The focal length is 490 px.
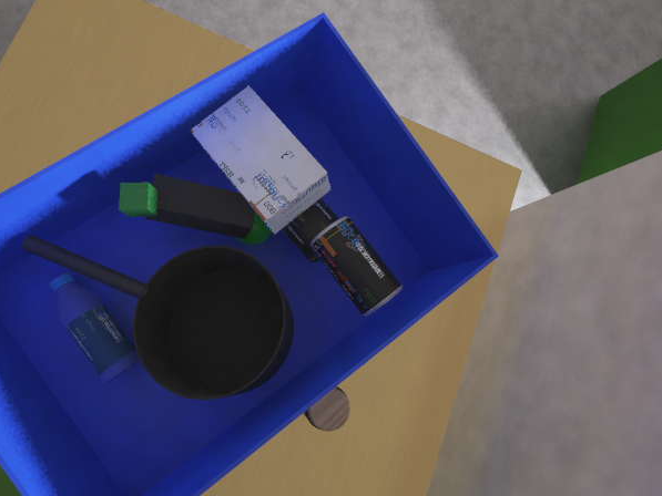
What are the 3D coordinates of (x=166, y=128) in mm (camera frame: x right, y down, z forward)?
(-218, -159, 652)

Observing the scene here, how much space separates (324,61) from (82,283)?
0.495 metres

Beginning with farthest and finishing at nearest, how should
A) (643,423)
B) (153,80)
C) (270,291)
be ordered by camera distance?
(153,80) > (270,291) > (643,423)

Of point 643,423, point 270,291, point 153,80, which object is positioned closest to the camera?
point 643,423

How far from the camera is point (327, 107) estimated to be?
809 mm

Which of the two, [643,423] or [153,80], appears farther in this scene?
[153,80]

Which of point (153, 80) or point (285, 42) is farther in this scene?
point (153, 80)

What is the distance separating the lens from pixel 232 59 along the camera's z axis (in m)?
0.849

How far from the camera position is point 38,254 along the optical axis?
646 mm

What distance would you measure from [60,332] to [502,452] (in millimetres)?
737

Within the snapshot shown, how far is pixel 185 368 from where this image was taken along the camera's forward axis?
72.9 cm

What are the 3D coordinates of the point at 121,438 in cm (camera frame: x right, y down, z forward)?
(-31.0, 28.3, 72.6)

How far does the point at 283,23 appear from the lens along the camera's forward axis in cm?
169.9

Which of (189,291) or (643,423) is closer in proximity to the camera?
(643,423)

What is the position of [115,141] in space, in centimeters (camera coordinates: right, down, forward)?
(-26.0, -12.9, 59.3)

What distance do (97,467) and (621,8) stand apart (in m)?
2.382

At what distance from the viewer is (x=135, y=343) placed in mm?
630

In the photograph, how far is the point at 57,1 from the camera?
31.71 inches

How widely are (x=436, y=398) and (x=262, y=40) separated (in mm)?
1348

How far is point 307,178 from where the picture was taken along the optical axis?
63.1 centimetres

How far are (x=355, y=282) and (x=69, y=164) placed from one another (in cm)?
36.8

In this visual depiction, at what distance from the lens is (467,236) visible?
0.676m

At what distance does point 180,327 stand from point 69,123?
0.372 metres
